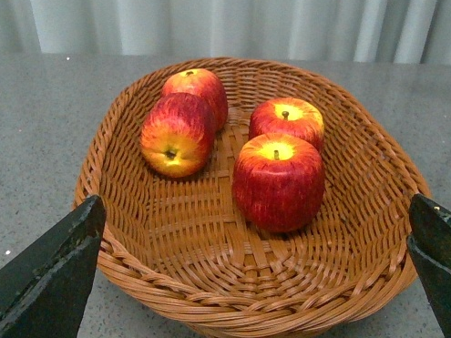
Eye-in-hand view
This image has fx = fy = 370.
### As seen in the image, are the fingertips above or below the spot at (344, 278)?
above

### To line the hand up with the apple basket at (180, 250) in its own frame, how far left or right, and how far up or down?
left 3.5 cm, down 13.6 cm

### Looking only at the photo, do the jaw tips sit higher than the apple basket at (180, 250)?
yes

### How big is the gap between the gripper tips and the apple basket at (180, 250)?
approximately 17.2 cm

